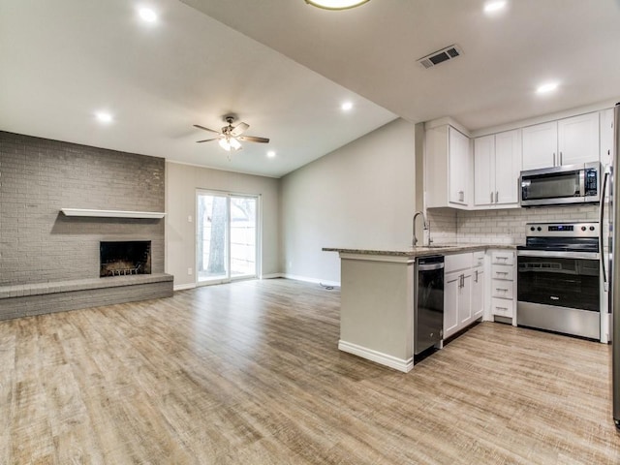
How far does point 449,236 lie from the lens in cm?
455

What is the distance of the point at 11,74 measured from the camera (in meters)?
3.15

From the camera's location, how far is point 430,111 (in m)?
3.70

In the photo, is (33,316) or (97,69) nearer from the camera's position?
(97,69)

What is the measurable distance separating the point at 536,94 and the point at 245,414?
3997 millimetres

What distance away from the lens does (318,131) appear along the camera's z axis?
17.8 ft

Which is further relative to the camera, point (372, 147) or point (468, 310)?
point (372, 147)

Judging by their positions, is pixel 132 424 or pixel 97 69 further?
pixel 97 69

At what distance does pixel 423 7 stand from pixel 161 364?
3364 millimetres

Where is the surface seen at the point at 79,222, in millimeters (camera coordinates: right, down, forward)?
(-3864, -171, 5152)

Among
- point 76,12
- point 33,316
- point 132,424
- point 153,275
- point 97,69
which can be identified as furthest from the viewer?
point 153,275

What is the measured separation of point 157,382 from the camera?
2.37 m

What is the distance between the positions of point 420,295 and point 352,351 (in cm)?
83

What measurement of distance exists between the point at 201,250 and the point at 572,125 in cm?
644

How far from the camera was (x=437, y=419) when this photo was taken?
1.88 meters

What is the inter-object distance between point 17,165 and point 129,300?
8.60ft

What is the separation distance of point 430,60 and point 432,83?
46cm

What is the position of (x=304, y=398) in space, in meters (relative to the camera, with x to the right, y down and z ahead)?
(-0.04, 1.14, 2.11)

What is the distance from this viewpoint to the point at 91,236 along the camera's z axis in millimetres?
5266

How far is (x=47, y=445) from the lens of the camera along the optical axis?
5.49 feet

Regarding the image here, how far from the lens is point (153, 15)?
2564 millimetres

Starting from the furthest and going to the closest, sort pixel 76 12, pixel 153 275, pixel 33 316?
pixel 153 275 > pixel 33 316 > pixel 76 12

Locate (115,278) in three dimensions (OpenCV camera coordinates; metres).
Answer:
(-3.32, 0.79, 5.25)
